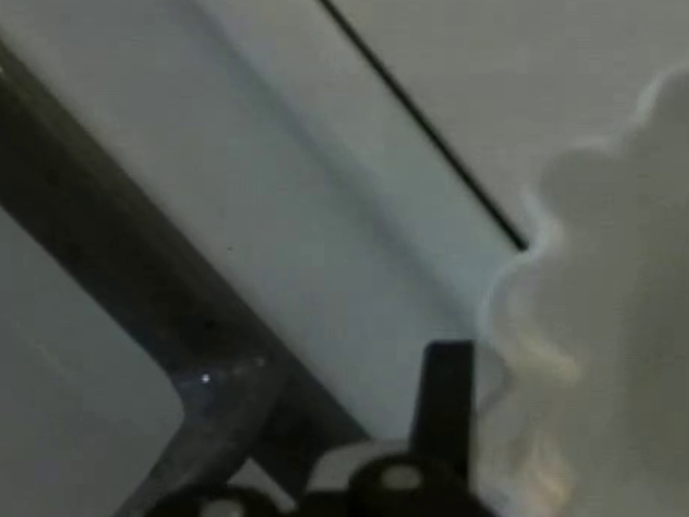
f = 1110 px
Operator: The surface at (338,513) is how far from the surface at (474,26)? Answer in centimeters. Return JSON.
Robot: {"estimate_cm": 10.9}
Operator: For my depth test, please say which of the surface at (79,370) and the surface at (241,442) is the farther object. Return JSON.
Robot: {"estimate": "surface at (79,370)"}
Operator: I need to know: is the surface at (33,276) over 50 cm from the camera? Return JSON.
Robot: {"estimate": false}
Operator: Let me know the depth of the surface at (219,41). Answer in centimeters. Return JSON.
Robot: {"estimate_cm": 19.8}
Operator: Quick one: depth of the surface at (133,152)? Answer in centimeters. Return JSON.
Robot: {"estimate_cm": 20.0}
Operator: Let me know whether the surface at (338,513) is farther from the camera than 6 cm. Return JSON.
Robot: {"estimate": true}
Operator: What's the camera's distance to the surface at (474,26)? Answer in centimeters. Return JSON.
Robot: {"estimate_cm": 20.3}
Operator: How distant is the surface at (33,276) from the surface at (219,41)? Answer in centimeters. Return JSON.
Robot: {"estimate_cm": 6.3}
